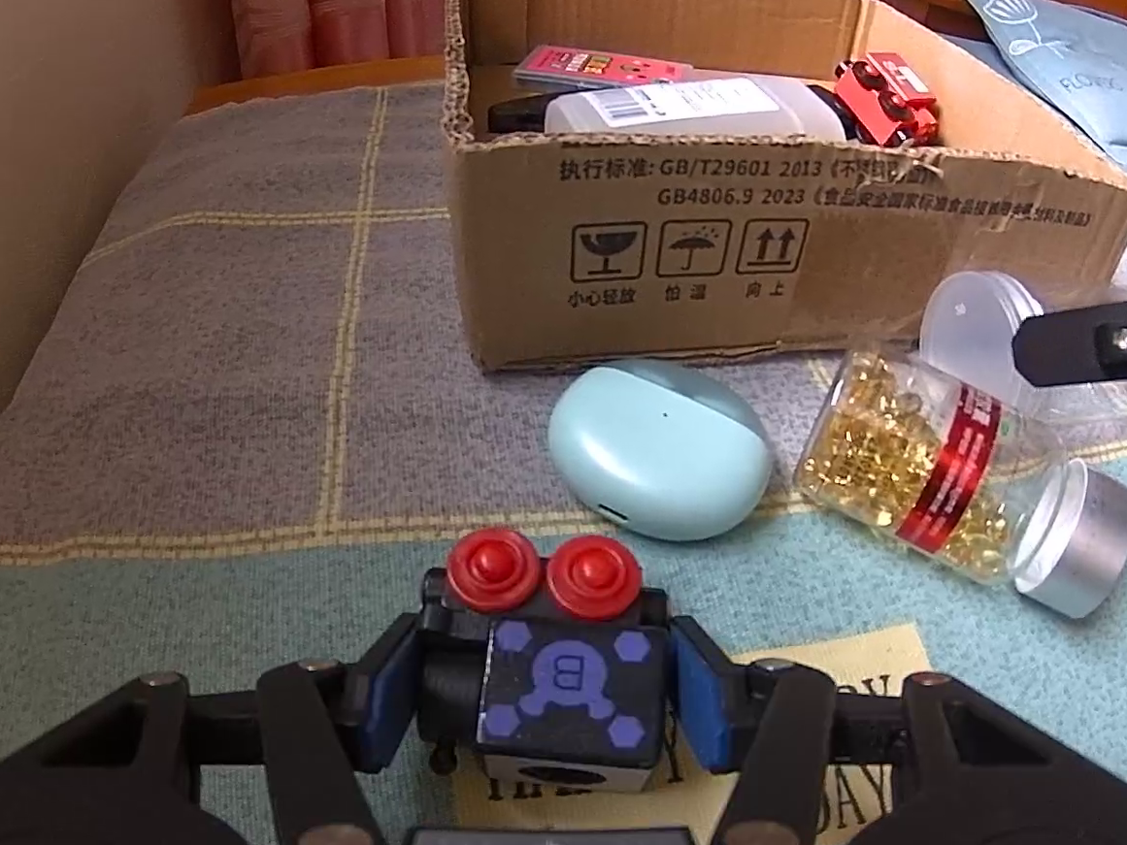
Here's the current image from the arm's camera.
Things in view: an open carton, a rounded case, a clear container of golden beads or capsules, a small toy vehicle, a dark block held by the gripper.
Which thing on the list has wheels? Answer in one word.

Vehicle

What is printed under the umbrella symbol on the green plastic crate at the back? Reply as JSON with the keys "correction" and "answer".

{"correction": "The container with the umbrella symbol is a brown cardboard box, not a green plastic crate.", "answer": "Two Chinese characters are printed under the umbrella symbol."}

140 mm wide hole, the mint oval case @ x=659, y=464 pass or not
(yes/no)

Yes.

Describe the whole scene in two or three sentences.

A black gripper holds a dark block with purple markings and two red round pieces on top, above a grey and blue-green checked cloth. Behind it are a pale mint rounded case and a clear container of small golden pieces lying on its side. At the back, an open cardboard box holds a few items, including a red toy vehicle and a bottle with a white label.

